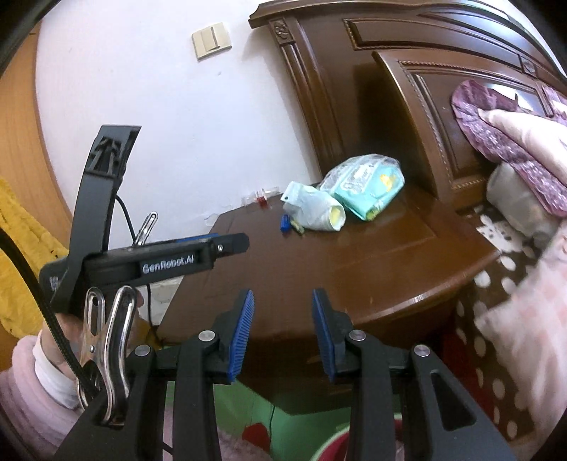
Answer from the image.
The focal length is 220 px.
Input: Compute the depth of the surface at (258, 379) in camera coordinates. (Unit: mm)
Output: ~328 mm
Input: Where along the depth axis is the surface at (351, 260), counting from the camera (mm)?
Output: ~251 mm
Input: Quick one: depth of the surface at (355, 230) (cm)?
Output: ~30.0 cm
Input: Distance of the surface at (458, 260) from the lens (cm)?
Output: ~18.2 cm
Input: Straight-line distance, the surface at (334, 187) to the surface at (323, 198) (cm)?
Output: ~3.8 cm
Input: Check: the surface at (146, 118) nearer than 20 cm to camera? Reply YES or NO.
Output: NO
